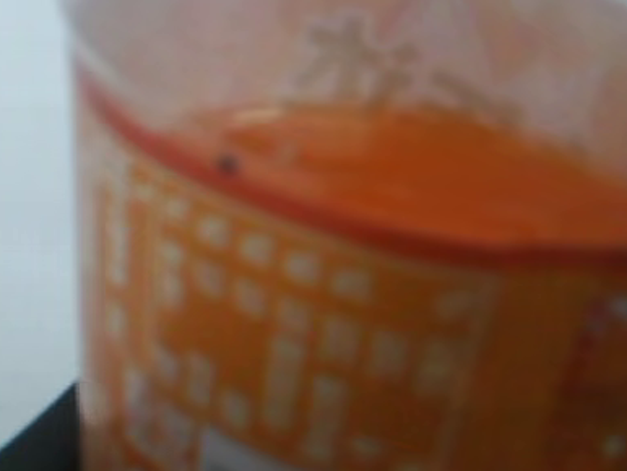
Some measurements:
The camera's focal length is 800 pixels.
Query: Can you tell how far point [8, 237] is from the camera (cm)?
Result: 33.6 centimetres
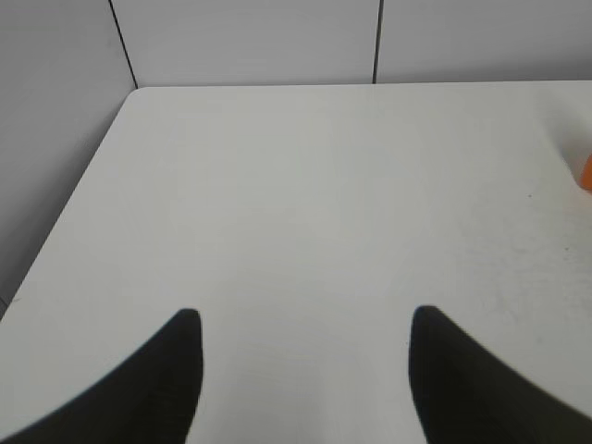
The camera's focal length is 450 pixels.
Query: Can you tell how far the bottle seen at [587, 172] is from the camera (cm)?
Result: 52.4 centimetres
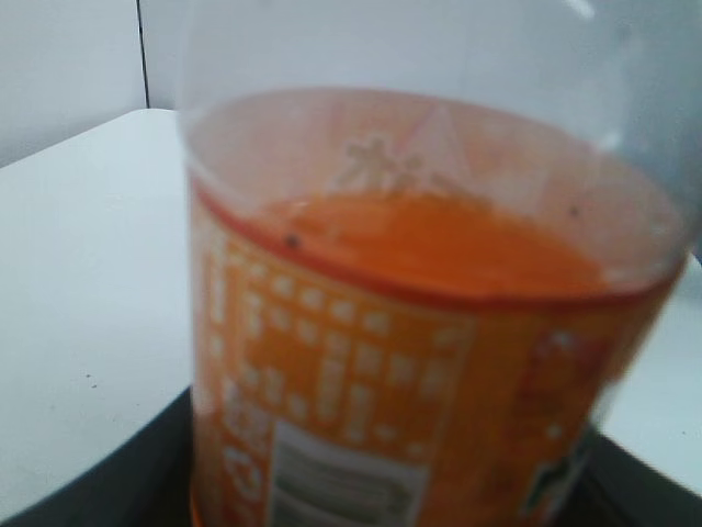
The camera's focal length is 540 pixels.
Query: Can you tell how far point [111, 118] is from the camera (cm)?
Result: 66.5 centimetres
